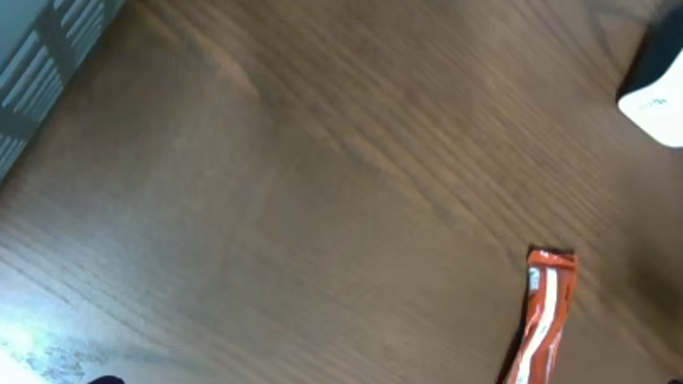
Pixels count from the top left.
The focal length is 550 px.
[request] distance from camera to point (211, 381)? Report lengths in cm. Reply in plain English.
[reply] The depth of point (211, 381) is 39.0 cm.
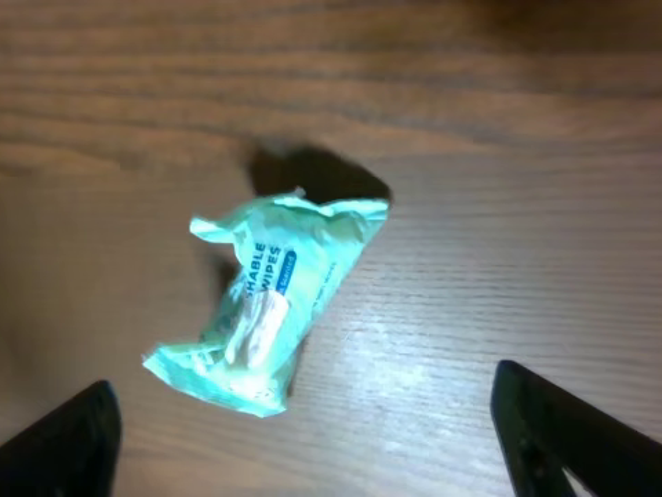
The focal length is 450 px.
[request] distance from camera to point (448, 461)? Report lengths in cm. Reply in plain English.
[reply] The depth of point (448, 461) is 22.7 cm.
